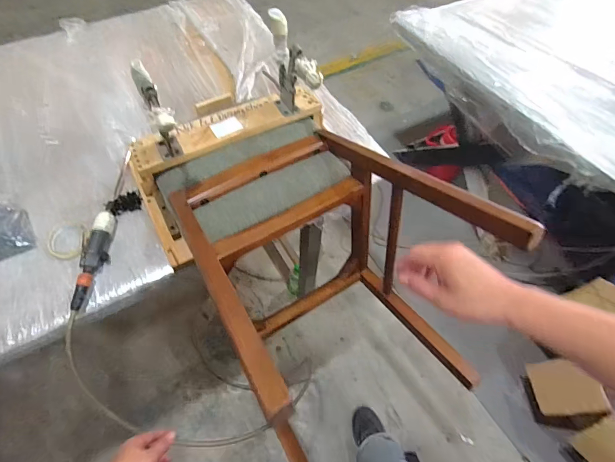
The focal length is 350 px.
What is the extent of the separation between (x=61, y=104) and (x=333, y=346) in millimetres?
1251

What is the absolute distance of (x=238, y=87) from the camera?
1.10m

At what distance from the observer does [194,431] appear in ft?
3.99

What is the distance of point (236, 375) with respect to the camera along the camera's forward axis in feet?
4.36

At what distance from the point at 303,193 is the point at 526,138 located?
79.2 centimetres

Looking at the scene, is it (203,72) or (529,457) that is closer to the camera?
(203,72)

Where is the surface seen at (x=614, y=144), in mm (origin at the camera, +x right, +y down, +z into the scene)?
(903, -260, 1079)

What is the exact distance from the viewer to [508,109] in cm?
114.8

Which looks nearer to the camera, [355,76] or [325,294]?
[325,294]

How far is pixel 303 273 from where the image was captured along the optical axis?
50.67 inches

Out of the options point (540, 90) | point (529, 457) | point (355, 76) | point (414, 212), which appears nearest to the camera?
point (540, 90)

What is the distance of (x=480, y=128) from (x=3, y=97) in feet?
5.72

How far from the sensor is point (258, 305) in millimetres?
1526

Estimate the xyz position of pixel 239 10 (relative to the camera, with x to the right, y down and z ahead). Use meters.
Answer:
(-0.274, -0.886, 1.351)

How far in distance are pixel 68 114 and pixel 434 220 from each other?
58.64 inches

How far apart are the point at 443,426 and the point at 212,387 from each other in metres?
0.84

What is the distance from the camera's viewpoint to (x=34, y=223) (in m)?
0.81

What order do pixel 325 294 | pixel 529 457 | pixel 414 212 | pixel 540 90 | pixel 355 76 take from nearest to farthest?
pixel 325 294 → pixel 540 90 → pixel 529 457 → pixel 414 212 → pixel 355 76

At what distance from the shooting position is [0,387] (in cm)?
121.9

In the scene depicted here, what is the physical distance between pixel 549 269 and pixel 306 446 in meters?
1.32

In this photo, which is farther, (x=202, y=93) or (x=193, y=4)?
(x=193, y=4)

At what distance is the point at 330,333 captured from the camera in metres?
1.44

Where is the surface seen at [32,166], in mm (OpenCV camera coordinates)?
(-737, -173, 904)
